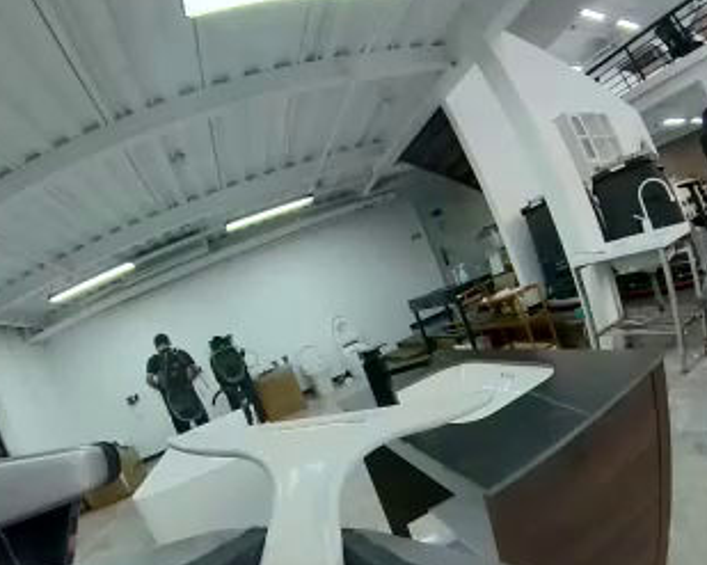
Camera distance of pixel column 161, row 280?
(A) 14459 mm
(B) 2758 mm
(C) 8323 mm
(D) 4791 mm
D
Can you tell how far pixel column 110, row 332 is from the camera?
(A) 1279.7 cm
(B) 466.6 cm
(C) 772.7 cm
B
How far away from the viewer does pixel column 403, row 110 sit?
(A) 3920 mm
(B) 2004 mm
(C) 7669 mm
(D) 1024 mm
A
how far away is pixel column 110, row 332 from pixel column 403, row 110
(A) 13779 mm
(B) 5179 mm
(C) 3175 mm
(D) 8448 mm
B
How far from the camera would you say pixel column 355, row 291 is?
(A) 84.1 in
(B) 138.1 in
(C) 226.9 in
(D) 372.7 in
C
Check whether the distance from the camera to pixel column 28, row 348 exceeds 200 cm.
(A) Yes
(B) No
A
